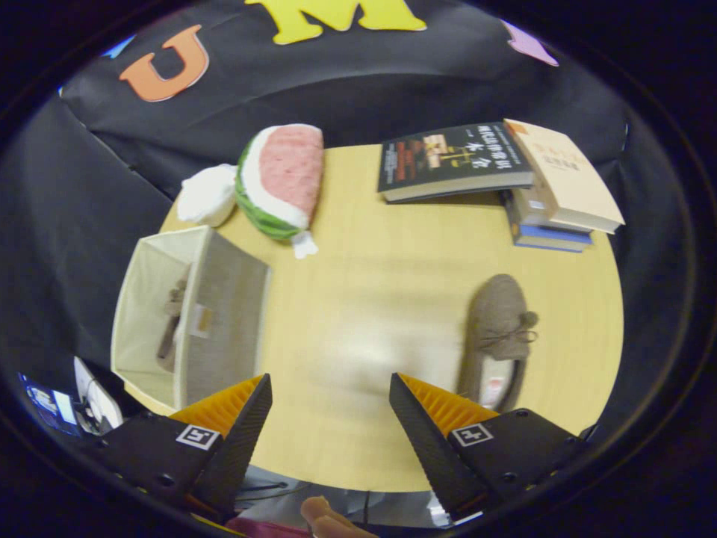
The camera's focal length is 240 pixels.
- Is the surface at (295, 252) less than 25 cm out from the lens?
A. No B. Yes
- A
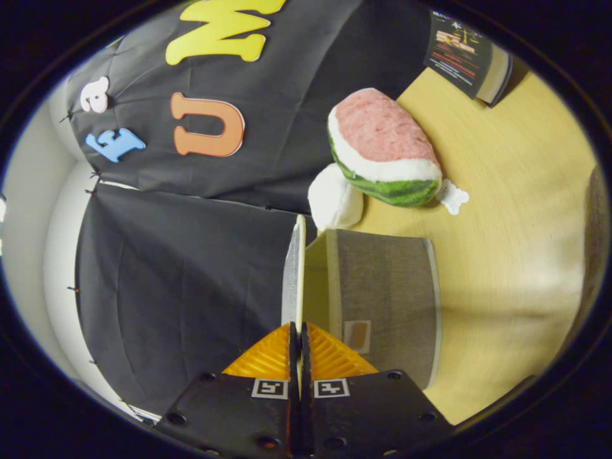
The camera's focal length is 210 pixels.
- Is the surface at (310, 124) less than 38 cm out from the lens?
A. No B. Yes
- A
